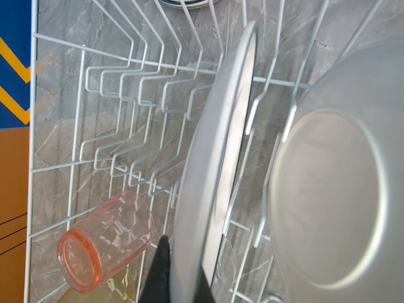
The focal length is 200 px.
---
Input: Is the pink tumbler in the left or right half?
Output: Left.
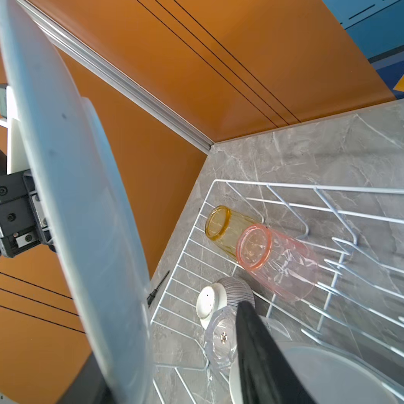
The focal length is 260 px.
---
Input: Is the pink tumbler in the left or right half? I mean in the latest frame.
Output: Right.
